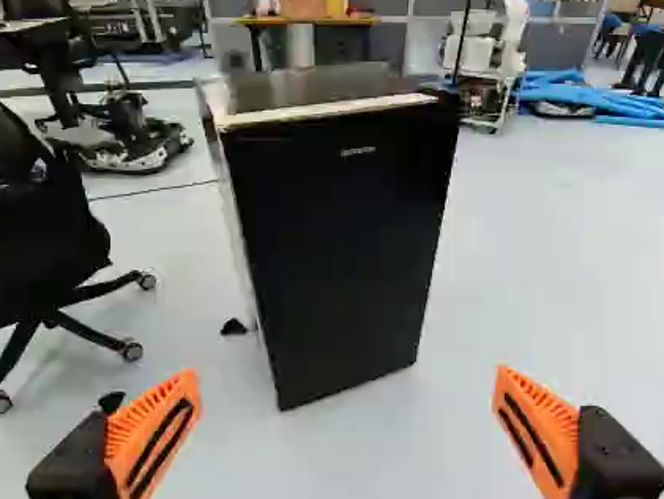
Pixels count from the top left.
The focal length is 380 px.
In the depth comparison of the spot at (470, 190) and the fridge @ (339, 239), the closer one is the fridge @ (339, 239).
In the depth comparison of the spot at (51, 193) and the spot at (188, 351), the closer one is the spot at (51, 193).
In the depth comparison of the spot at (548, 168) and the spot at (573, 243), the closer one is the spot at (573, 243).
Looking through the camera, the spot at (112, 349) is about 1.23 m away.
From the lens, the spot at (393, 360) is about 1.14 m away.
